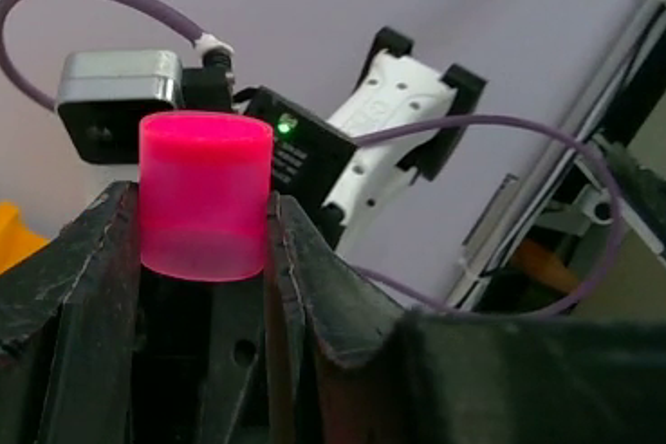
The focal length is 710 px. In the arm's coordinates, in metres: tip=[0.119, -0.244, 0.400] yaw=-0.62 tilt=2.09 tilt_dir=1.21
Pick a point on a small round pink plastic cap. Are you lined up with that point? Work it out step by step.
Small round pink plastic cap: pixel (204, 163)
Going straight down, the gripper lands at: (202, 208)
Error right in the image ≈ -0.005 m
Error up in the image ≈ -0.011 m (as if seen from straight overhead; perspective puts the point's pixel above the landing spot)
Image right, in the arm's axes = (cos(yaw), sin(yaw)) = (cos(-0.62), sin(-0.62)) = (0.814, -0.581)
Image up, in the arm's axes = (-sin(yaw), cos(yaw)) = (0.581, 0.814)
Move = error right * image right + error up * image up = -0.005 * (0.814, -0.581) + (-0.011) * (0.581, 0.814) = (-0.010, -0.006) m
Goal = tip + move = (0.119, -0.244) + (-0.010, -0.006) = (0.109, -0.250) m
Length of the move = sqrt((-0.010)^2 + (-0.006)^2) = 0.012 m
Lined up (within 0.02 m)? 0.012 < 0.02, so yes
